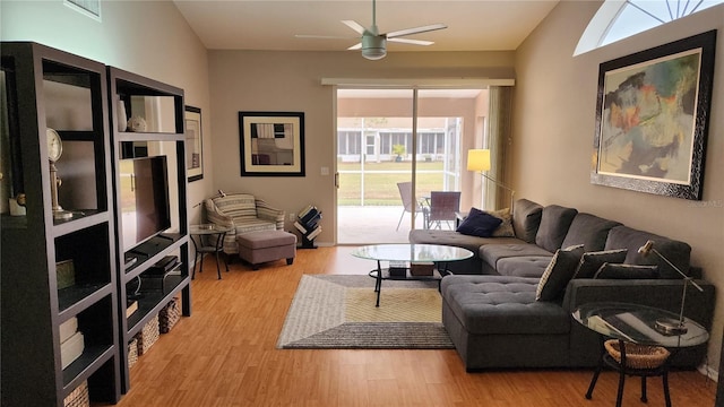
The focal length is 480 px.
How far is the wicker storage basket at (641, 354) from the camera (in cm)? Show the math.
Opposite edges: (603, 344), (670, 355)
True size ≈ 37.2 cm
Size in the image = √((670 − 603)² + (355 − 344)²) = 68 px
Depth = focal length × true size ÷ size in the image = 480 × 37.2 ÷ 68 = 262.6 cm
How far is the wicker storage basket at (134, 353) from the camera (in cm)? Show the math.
Opposite edges: (133, 338), (133, 366)
True size ≈ 19.0 cm
Size in the image = 366 − 338 = 28 px
Depth = focal length × true size ÷ size in the image = 480 × 19.0 ÷ 28 = 325.7 cm
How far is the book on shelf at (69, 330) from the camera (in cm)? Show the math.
Opposite edges: (76, 317), (60, 343)
True size ≈ 16.5 cm
Size in the image = √((76 − 60)² + (343 − 317)²) = 31 px
Depth = focal length × true size ÷ size in the image = 480 × 16.5 ÷ 31 = 255.5 cm
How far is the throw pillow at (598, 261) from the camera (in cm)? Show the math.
Opposite edges: (573, 278), (627, 250)
True size ≈ 40.4 cm
Size in the image = √((627 − 573)² + (278 − 250)²) = 61 px
Depth = focal length × true size ÷ size in the image = 480 × 40.4 ÷ 61 = 317.9 cm
